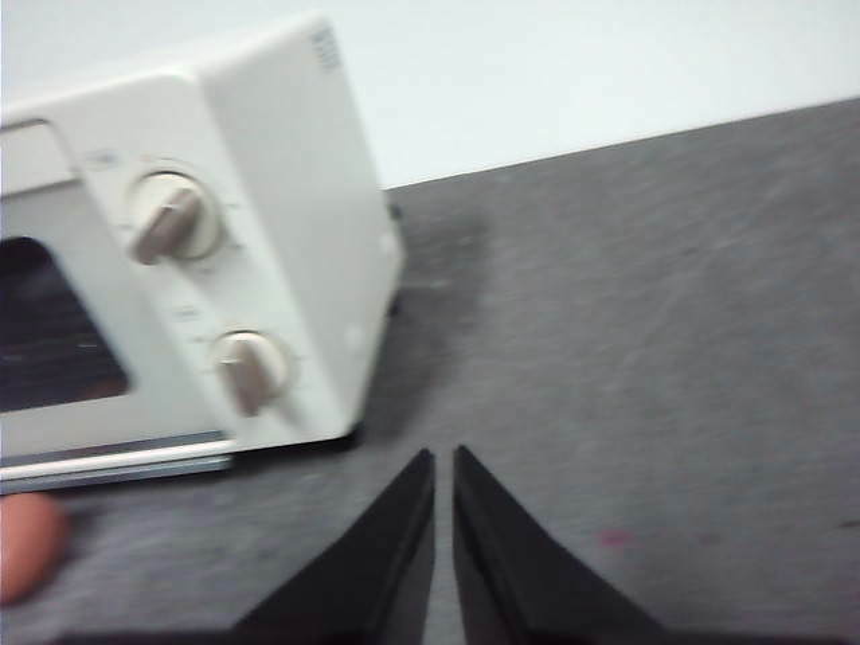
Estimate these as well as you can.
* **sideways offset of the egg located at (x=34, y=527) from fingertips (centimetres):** left 20.0
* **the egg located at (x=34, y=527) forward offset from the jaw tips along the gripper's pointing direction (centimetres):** 13.7
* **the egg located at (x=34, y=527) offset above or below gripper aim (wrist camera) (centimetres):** down 13.0
